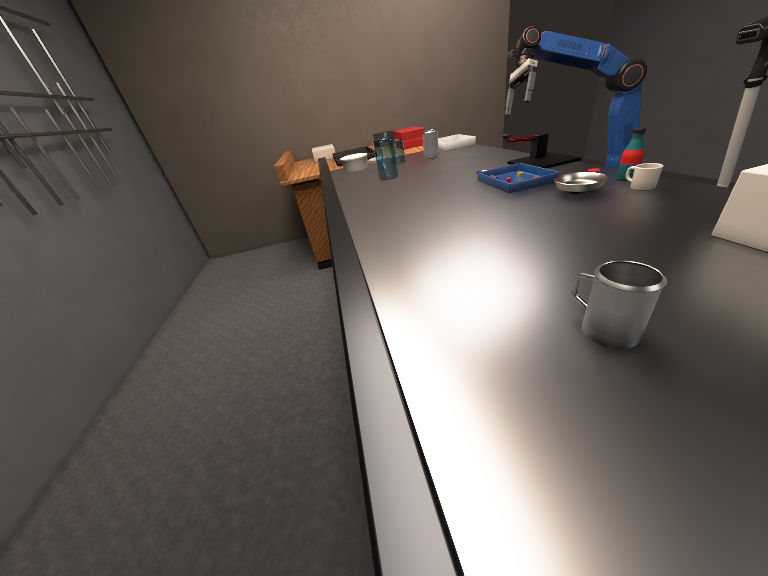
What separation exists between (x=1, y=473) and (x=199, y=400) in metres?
0.723

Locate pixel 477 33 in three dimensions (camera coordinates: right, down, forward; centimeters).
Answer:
(95.0, -258.7, 294.0)

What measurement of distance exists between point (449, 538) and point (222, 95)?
361.9 cm

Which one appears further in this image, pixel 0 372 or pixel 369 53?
pixel 369 53

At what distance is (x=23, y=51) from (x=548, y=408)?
3.174 meters

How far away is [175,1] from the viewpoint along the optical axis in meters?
2.397

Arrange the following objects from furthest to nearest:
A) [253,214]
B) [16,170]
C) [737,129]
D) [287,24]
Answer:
[253,214]
[287,24]
[16,170]
[737,129]

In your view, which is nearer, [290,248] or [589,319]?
[589,319]

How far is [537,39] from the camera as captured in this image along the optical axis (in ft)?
4.199

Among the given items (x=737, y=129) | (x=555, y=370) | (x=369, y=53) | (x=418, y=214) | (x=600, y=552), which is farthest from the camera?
(x=369, y=53)

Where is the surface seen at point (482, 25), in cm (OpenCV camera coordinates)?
(99.3, -264.6, 291.5)

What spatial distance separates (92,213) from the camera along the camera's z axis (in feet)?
6.618

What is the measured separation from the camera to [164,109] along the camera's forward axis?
8.939 feet

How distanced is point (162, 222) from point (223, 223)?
0.628 meters

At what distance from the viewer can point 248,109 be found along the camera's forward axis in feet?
9.376

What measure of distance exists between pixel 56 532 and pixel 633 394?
2058 millimetres

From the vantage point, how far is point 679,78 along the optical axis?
10.239 feet

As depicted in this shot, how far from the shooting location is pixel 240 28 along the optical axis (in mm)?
2558

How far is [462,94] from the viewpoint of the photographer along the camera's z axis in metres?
3.189

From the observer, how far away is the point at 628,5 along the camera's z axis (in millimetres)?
3411

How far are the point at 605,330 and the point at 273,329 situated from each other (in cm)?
203.8

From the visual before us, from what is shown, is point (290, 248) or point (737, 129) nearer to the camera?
point (737, 129)

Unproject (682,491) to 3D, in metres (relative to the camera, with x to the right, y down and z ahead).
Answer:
(0.313, 0.214, 0.304)
